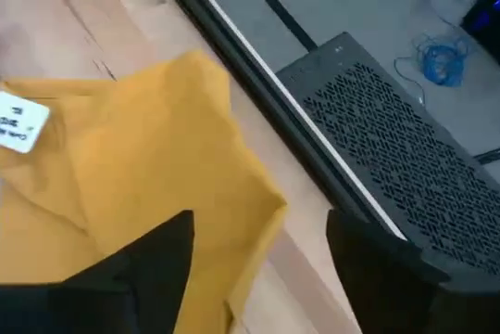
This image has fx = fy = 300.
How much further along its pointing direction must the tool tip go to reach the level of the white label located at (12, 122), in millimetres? 110
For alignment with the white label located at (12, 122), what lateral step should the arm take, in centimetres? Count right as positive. -16.4
